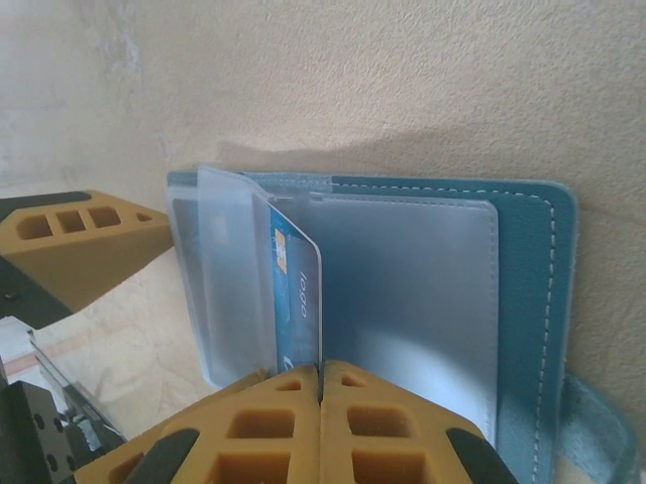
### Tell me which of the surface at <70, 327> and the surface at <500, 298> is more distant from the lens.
surface at <70, 327>

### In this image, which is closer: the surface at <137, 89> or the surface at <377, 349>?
surface at <377, 349>

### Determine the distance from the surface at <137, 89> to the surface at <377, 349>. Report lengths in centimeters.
15.8

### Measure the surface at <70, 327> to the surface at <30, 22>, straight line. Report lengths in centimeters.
29.6

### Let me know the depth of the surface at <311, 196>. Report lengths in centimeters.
12.1

